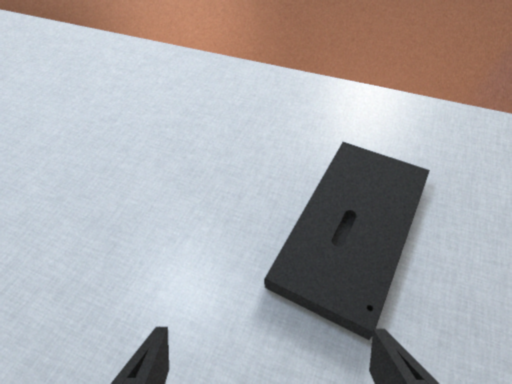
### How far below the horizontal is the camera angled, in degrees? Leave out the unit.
52

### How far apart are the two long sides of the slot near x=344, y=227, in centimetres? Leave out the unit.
1

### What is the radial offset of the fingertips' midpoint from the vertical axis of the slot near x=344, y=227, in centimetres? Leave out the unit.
13

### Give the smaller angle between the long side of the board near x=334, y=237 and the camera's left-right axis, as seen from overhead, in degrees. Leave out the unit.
61

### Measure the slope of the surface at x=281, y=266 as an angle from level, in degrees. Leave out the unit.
0

